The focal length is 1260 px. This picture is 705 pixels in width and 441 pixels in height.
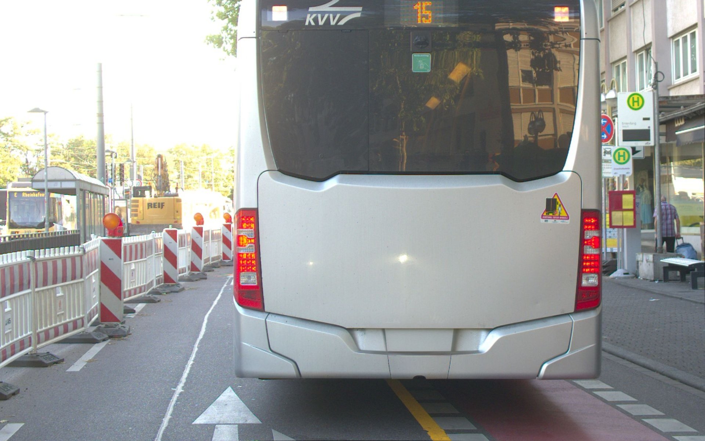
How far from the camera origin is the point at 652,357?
12.8 metres

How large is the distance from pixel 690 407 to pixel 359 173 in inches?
140

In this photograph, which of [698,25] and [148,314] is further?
[698,25]

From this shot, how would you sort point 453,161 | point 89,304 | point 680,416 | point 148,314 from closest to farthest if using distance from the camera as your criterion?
point 453,161, point 680,416, point 89,304, point 148,314

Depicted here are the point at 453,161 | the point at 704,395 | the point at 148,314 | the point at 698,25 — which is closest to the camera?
the point at 453,161

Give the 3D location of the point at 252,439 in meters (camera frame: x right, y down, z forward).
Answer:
(-0.64, 1.45, 8.23)

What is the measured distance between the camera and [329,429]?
28.8ft

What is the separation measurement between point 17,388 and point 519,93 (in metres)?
4.80

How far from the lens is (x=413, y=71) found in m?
8.20

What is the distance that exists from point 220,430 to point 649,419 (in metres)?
3.09

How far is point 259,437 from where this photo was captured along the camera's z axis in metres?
8.37

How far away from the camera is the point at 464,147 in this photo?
26.9 ft

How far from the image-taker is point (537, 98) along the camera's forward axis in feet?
27.0

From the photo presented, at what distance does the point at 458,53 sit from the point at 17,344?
526 centimetres

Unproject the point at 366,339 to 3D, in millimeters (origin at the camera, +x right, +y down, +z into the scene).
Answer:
(106, 806, 8258)

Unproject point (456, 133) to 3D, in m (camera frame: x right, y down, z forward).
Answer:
(0.69, -0.53, 8.19)

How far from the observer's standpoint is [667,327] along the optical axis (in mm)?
15886

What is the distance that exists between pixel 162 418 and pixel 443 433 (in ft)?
6.70

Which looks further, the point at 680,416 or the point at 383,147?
the point at 680,416

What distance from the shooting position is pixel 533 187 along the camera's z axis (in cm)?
818

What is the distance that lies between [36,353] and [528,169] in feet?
19.4

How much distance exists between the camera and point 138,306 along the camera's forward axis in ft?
61.5
